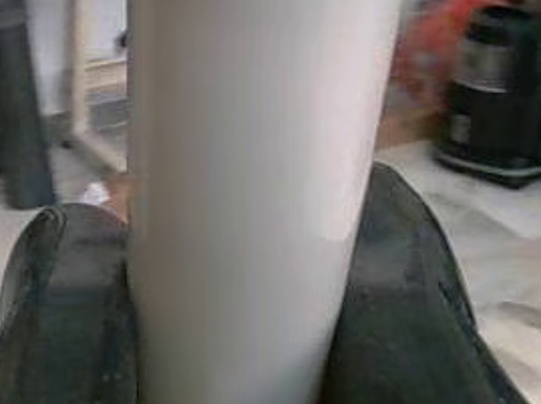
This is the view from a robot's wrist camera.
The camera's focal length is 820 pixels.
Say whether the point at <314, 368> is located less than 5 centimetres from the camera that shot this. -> Nope
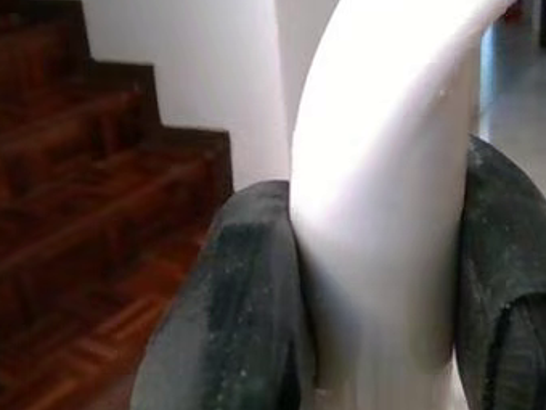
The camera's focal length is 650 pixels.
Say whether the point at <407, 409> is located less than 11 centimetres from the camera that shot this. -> Yep
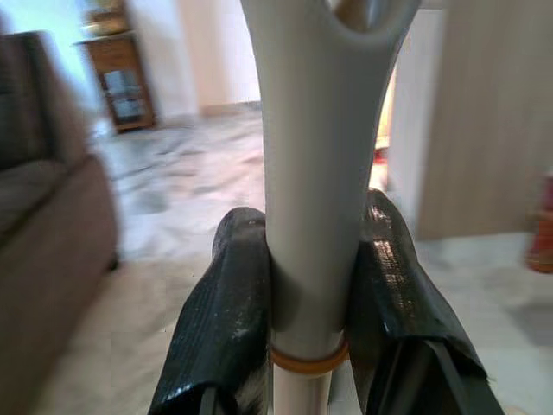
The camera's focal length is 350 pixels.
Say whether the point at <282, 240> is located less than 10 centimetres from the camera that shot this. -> Yep
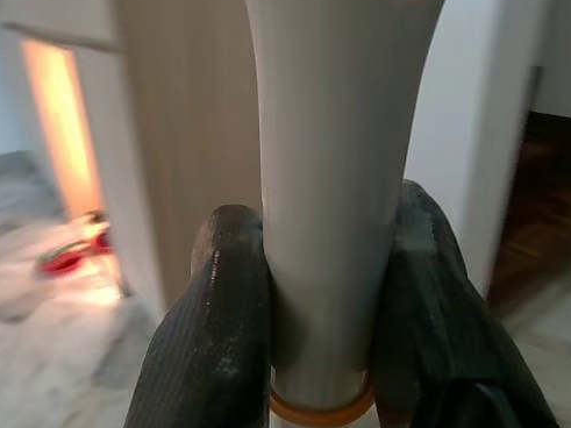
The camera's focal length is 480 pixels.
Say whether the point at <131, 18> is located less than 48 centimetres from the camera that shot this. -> Nope
